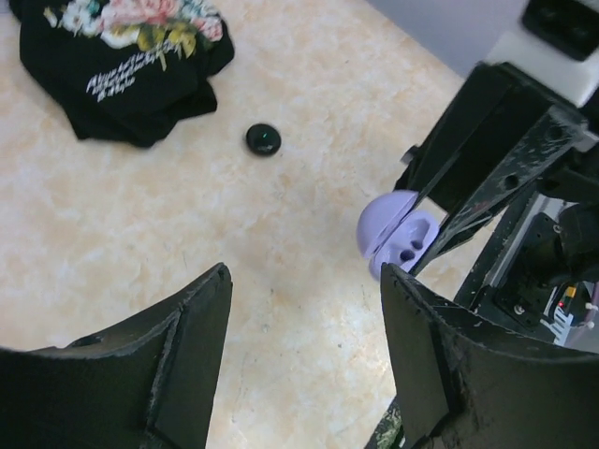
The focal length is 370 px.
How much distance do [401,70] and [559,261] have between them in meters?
0.399

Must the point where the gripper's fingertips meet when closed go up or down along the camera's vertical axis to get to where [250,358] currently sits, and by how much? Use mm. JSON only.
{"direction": "down", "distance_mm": 125}

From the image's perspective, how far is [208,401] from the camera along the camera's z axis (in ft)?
0.373

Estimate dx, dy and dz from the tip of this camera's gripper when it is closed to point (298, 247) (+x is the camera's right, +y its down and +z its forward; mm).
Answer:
(-9, 9, 311)

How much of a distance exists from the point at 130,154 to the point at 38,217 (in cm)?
12.2

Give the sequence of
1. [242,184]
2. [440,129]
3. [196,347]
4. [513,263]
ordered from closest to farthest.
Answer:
1. [196,347]
2. [440,129]
3. [242,184]
4. [513,263]

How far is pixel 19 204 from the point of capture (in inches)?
15.55

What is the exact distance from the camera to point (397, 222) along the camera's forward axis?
197 mm

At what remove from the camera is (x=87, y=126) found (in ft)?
1.394

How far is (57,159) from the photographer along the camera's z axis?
0.425m

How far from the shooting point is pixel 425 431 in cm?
9.3

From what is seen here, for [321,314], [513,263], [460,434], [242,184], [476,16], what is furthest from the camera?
[476,16]

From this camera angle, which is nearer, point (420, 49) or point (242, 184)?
point (242, 184)

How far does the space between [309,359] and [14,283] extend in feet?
1.034

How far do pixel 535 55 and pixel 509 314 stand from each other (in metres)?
0.392

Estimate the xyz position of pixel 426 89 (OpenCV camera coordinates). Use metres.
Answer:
(0.216, -0.240, 0.643)

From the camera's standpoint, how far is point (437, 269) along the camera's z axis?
1.643ft

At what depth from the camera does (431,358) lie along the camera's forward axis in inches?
3.46

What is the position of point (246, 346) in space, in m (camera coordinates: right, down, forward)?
(-0.063, 0.133, 0.399)

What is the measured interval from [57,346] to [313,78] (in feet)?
1.618

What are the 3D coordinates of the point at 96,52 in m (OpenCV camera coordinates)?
(-0.240, -0.199, 0.418)

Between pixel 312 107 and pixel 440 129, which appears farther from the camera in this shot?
pixel 312 107

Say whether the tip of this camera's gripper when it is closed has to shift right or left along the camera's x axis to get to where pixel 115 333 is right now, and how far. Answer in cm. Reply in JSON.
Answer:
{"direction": "left", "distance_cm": 4.2}

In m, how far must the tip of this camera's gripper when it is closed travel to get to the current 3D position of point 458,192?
0.155

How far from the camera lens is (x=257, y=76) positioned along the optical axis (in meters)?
0.555

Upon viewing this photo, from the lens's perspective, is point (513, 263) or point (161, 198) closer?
point (161, 198)

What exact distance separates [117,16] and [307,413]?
52.1 cm
